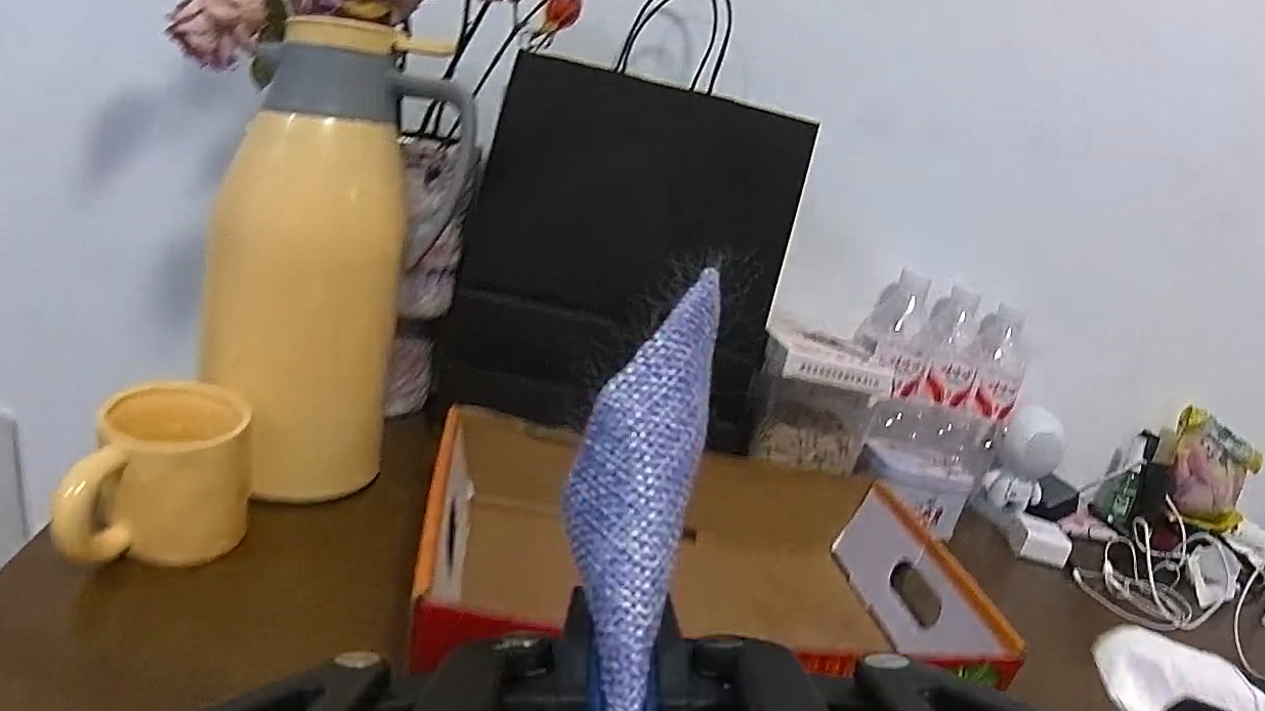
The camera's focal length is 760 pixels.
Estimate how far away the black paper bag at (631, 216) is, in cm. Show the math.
Actual size ≈ 28.2 cm
Edges: (586, 414), (662, 83)
Size in the image = sqrt((662 - 586)^2 + (414 - 83)^2) = 340 px
Distance = focal length * actual size / size in the image = 760 * 28.2 / 340 = 63.0 cm
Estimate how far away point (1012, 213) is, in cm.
71.0
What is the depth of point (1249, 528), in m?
0.827
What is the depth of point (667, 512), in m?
0.119
